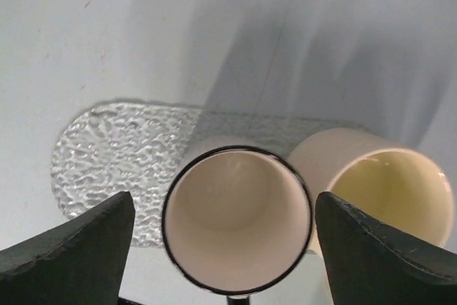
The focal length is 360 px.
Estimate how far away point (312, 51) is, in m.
0.292
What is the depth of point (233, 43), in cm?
28.7
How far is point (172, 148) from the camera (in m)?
0.295
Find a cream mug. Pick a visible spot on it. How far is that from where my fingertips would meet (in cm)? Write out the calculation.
Where the fingertips would meet: at (223, 199), depth ≈ 14.9 cm
Cream mug: at (238, 211), depth ≈ 30.1 cm
Forward = object depth - fingertip depth = 30.1 - 14.9 = 15.2 cm
Right of the fingertips ≈ 1.2 cm
Down from the fingertips ≈ 2.7 cm
Total distance = sqrt(forward^2 + right^2 + down^2) = sqrt(15.2^2 + 1.2^2 + 2.7^2) = 15.5 cm
